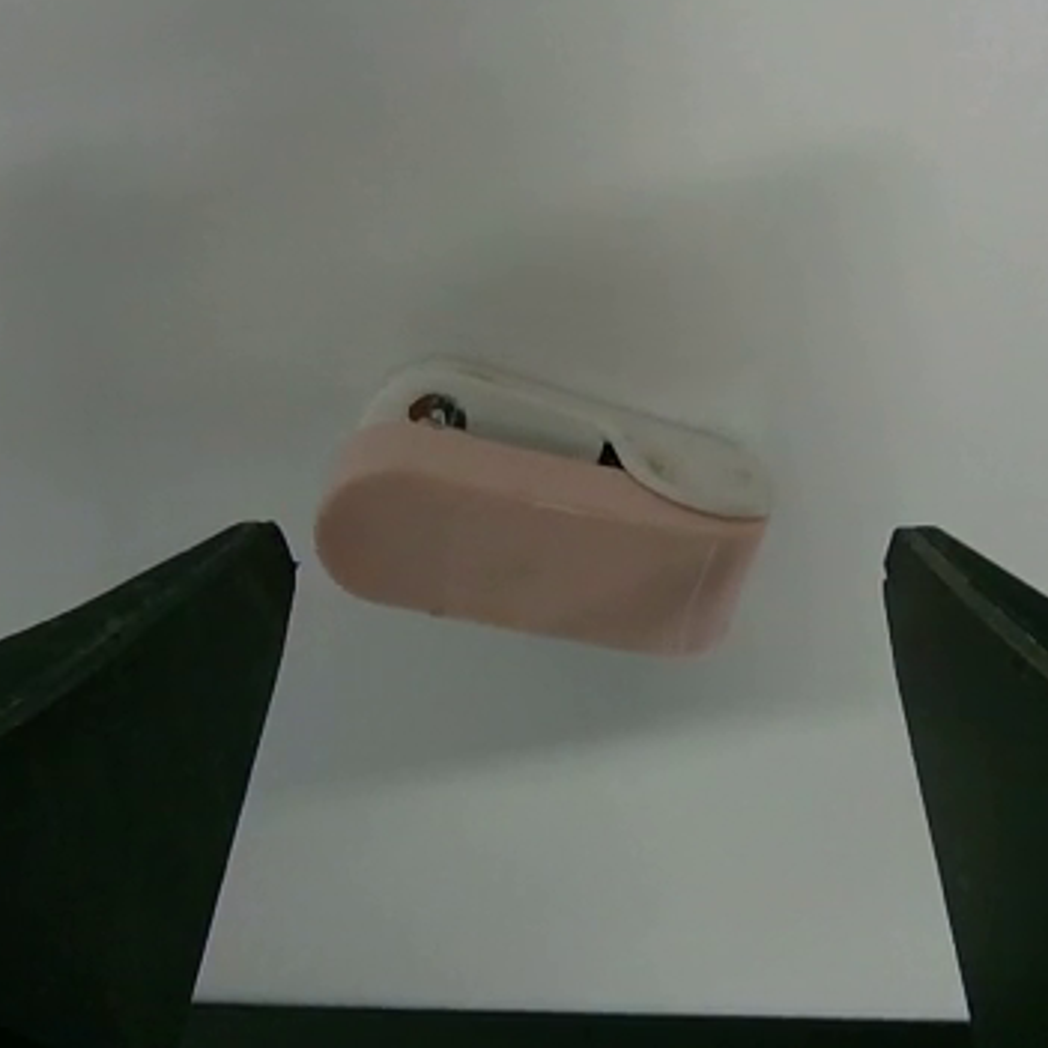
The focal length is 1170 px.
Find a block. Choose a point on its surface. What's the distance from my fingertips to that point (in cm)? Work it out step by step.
Where the fingertips would meet: at (583, 550), depth ~ 14.9 cm
Block: at (538, 532), depth ~ 16.0 cm
Ahead = object depth - fingertip depth = 16.0 - 14.9 = 1.1 cm
Right of the fingertips ~ -0.6 cm
Down from the fingertips ~ -0.1 cm
Total distance = sqrt(ahead**2 + right**2 + down**2) = sqrt(1.1**2 + (-0.6)**2 + (-0.1)**2) = 1.3 cm
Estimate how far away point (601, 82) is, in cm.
17.2
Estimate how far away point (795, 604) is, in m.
0.198
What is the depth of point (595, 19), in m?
0.169
